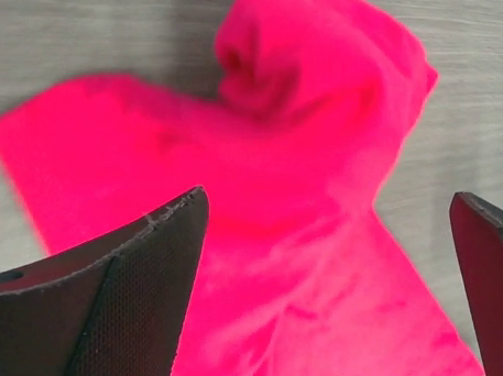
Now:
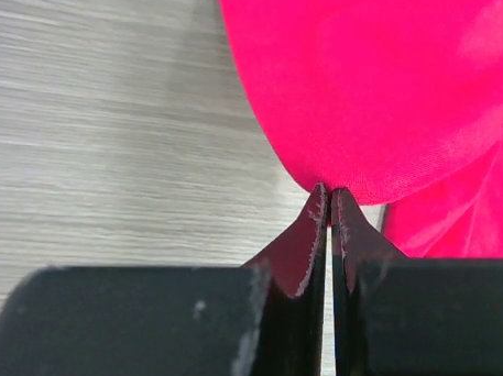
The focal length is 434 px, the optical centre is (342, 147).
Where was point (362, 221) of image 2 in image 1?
on the gripper
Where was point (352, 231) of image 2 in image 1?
on the gripper
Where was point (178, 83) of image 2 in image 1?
out of view
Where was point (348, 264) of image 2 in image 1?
on the gripper
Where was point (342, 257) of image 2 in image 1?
on the gripper
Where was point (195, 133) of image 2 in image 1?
out of view
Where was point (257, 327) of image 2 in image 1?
on the gripper
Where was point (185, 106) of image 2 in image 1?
out of view
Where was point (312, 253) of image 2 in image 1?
on the gripper
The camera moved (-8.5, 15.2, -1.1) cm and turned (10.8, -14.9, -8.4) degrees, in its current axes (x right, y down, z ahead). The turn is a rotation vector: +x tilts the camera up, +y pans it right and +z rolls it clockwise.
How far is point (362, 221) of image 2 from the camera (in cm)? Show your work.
In image 1: it moves with the camera, so can't triangulate
Estimated depth ≈ 11.1 cm
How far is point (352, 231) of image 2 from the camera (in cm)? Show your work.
In image 1: it moves with the camera, so can't triangulate
Estimated depth ≈ 10.3 cm
